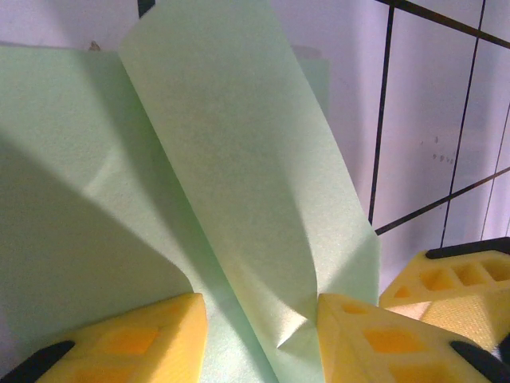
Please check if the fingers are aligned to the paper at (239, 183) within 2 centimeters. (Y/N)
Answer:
N.
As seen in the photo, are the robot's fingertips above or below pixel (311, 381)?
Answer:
Above.
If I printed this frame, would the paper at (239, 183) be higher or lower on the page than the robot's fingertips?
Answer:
Higher.
